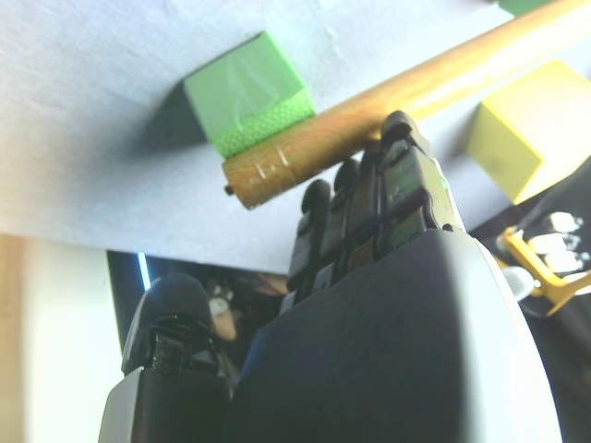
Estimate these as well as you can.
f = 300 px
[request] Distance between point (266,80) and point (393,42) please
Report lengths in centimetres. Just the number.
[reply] 11.7
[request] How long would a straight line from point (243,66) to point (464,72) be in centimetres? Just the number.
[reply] 11.9
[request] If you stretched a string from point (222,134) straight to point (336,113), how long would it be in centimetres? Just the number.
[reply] 6.0
